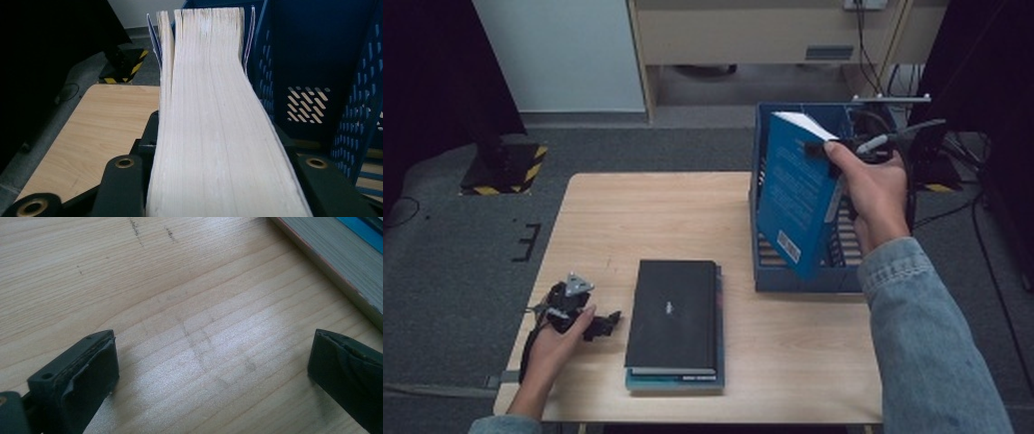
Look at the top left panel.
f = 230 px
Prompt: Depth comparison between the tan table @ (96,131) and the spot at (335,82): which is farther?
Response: the tan table @ (96,131)

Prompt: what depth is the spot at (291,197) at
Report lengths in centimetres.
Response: 6.2cm

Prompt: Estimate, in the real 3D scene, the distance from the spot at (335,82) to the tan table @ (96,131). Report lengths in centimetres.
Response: 51.7cm

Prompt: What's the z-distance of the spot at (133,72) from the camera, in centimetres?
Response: 165.7cm

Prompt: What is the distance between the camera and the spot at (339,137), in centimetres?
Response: 28.4cm

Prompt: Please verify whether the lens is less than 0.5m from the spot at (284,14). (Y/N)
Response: Y

